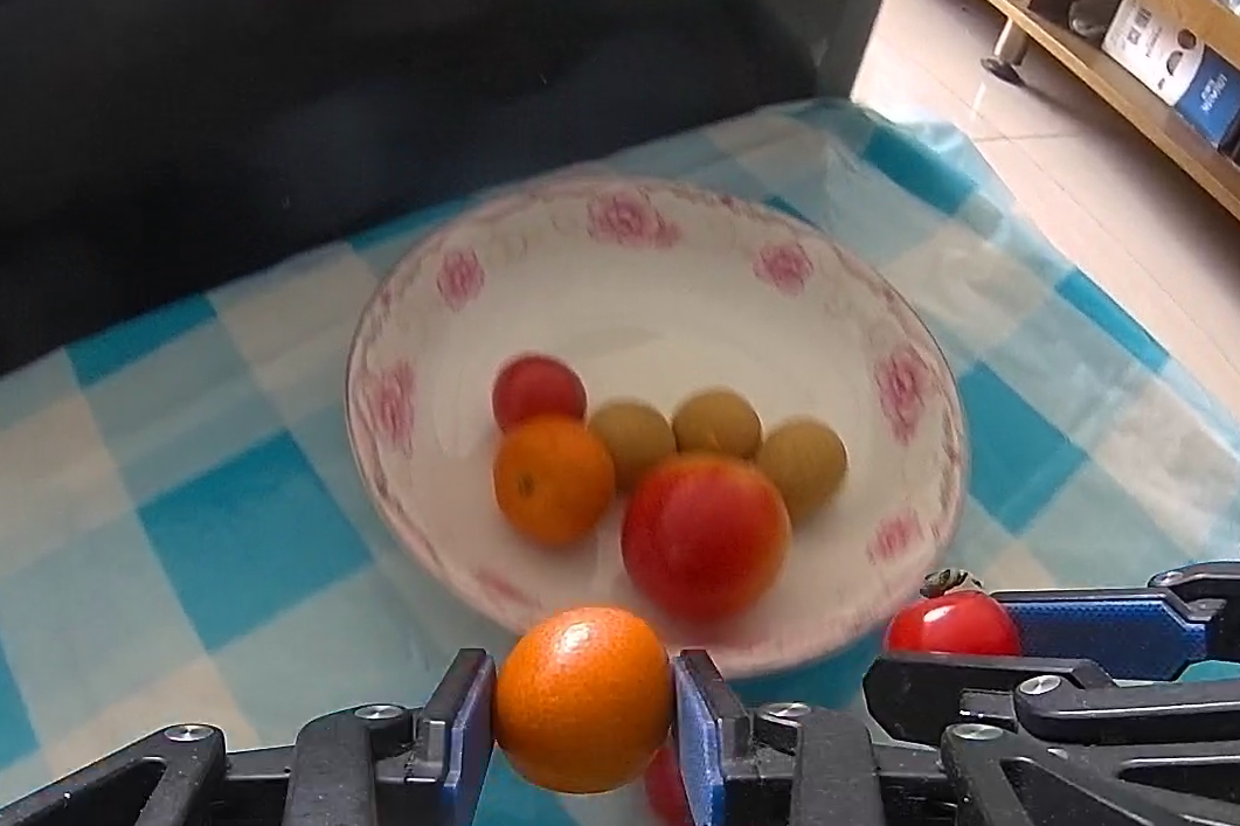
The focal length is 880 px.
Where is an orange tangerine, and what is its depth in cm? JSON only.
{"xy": [582, 694], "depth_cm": 12.7}
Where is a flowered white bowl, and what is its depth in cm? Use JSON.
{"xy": [922, 382], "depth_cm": 24.4}
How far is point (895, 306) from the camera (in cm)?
25.5
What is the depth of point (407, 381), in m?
0.236
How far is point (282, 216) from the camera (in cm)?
27.1
